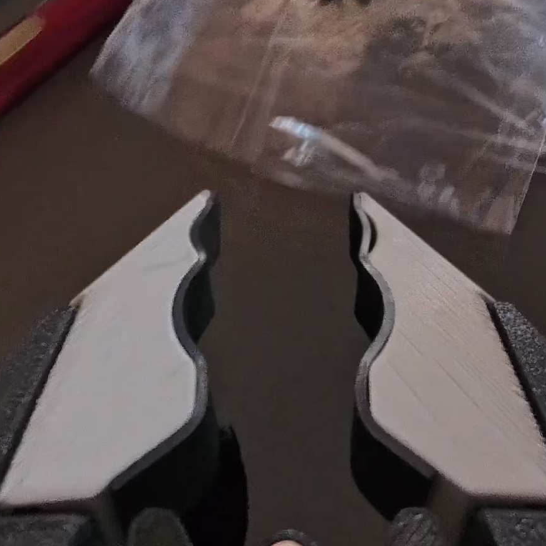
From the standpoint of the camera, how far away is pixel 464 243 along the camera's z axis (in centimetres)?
19.5

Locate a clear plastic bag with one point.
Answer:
(348, 35)

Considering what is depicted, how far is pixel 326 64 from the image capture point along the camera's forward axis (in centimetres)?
20.5

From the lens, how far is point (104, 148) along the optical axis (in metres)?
0.19

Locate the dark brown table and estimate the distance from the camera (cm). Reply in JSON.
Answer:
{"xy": [17, 295], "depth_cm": 17.3}

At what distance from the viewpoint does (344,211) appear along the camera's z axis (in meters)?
0.19

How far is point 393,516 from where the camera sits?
7.9 centimetres

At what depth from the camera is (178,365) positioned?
0.08m

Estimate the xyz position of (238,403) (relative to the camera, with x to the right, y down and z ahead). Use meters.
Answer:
(-0.011, 0.044, 0.173)

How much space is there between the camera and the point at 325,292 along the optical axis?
18.5 cm

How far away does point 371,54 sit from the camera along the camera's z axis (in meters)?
0.21

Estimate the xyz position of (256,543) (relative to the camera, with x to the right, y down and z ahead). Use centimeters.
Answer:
(-0.5, 8.5, 16.4)
